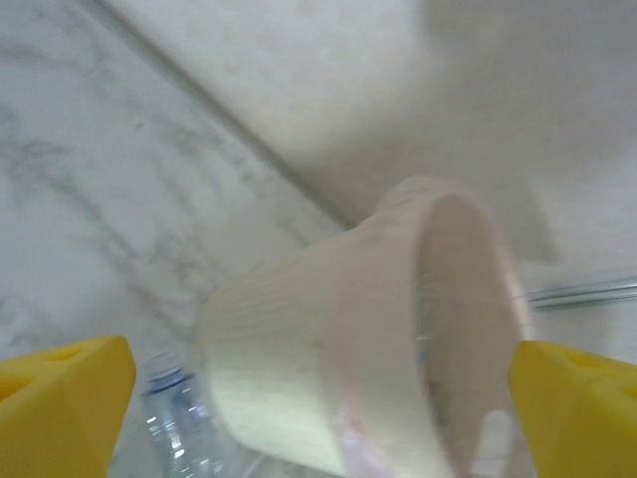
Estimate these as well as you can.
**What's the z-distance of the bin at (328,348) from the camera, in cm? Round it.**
28 centimeters.

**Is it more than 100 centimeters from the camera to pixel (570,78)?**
No.

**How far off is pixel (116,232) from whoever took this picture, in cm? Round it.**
42 centimeters.

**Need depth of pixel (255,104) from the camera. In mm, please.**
570 millimeters.

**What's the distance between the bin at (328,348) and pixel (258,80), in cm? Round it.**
40 centimeters.

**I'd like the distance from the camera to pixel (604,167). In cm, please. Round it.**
53 centimeters.

